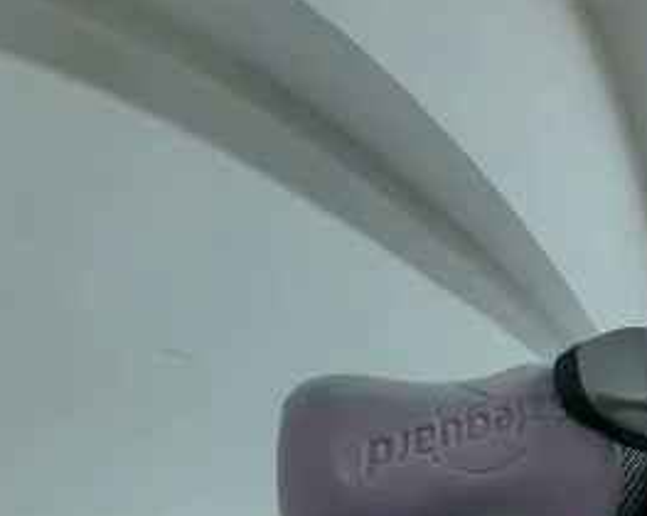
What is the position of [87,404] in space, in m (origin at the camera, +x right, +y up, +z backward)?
(-0.289, -0.159, -0.382)

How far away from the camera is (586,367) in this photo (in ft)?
0.248

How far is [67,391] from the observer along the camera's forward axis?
37.1cm

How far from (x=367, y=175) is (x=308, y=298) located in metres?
0.264

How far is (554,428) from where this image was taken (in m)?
0.072

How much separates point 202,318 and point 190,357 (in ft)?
0.183

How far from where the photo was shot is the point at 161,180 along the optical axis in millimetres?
481

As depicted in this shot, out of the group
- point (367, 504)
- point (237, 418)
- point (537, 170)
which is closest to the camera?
point (367, 504)

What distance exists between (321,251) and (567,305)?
2.999 feet

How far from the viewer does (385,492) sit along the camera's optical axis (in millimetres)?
82

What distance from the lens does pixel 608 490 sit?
0.063 metres

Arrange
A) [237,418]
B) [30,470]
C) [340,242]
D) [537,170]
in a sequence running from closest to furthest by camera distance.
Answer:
[30,470] → [237,418] → [340,242] → [537,170]

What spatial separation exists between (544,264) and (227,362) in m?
0.813

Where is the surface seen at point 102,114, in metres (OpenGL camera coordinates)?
(-0.270, 0.194, -0.444)

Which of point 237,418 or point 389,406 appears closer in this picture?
point 389,406

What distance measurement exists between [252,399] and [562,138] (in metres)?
1.094

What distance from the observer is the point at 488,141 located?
689 mm

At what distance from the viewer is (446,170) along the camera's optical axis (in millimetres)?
694

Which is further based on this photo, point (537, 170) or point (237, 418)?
point (537, 170)

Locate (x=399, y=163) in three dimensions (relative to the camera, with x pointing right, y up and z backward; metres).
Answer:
(0.140, 0.181, -0.719)

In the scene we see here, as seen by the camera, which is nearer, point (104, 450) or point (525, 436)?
point (525, 436)

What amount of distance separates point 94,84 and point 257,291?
0.351 meters

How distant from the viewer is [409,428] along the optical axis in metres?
0.091
